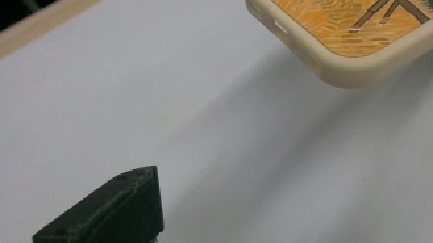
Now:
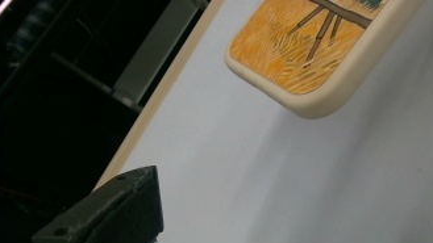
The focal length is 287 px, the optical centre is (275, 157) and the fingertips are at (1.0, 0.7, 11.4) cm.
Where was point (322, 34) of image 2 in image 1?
[376, 10]
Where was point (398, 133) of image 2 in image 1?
[349, 140]
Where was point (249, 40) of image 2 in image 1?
out of view
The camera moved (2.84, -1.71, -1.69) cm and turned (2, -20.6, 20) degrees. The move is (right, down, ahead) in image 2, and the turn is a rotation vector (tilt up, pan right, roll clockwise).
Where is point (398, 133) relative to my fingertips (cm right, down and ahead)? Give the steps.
Same point in image 1: (349, 140)
Lens distortion: small
Corrected for the turn = (349, 140) rotated by (-2, 20.6, -20) degrees = (462, 99)
Disparity in x = 462 - 398 = 64 px
Pixels from centre = 462 - 275 = 187 px
Depth = (focal length · move right - pixels from centre · move ahead) / disparity = (287 · 2.84 - 187 · (-1.69)) / 64 = (815.08 - (-316.03)) / 64 = 1131.11 / 64 = 17.7 cm
Right of the camera = (x - centre x) · depth / focal length = (398 - 275) · 17.7 / 287 = 7.6 cm
Down from the camera = (y - centre y) · depth / focal length = (133 - 157) · 17.7 / 287 = -1.5 cm
From the fingertips = (right, down, depth) - fingertips = (7.6, -1.5, 17.7) - (1.0, 0.7, 11.4) = (6.6, -2.2, 6.3) cm
Between the fingers? no
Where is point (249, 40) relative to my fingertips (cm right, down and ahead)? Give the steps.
Same point in image 1: out of view, so can't triangulate
Depth by eye ≈ 13.6 cm
Right of the camera = (x - centre x) · depth / focal length = (249 - 275) · 13.6 / 287 = -1.2 cm
Down from the camera = (y - centre y) · depth / focal length = (40 - 157) · 13.6 / 287 = -5.5 cm
From the fingertips = (right, down, depth) - fingertips = (-1.2, -5.5, 13.6) - (1.0, 0.7, 11.4) = (-2.2, -6.2, 2.2) cm
Between the fingers? no
